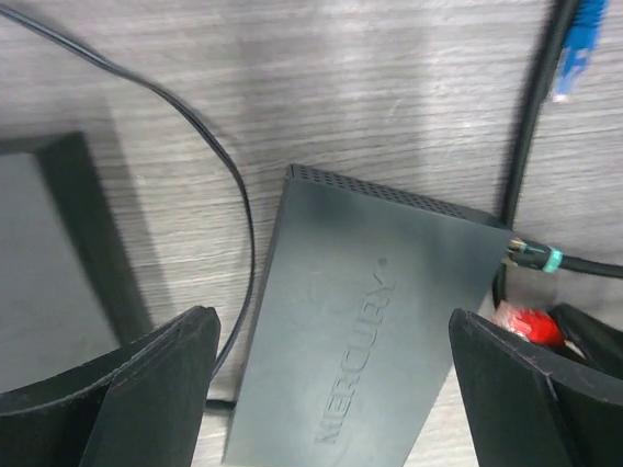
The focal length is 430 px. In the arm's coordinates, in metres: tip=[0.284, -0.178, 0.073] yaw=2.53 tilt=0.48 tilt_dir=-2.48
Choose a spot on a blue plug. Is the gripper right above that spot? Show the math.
Blue plug: at (581, 37)
Where the gripper would land: (322, 274)
Gap right in the image ≈ 0.104 m
Gap up in the image ≈ 0.091 m
Image right, in the arm's axes = (cos(yaw), sin(yaw)) = (cos(2.53), sin(2.53)) = (-0.819, 0.574)
Image up, in the arm's axes = (-sin(yaw), cos(yaw)) = (-0.574, -0.819)
Move = gap right × image right + gap up × image up = 0.104 × (-0.819, 0.574) + 0.091 × (-0.574, -0.819) = (-0.137, -0.015) m
Goal = tip + move = (0.284, -0.178) + (-0.137, -0.015) = (0.147, -0.193) m
Length of the move = √((-0.137)² + (-0.015)²) = 0.138 m
Lined up (within 0.02 m)? 0.138 ≥ 0.02, so no
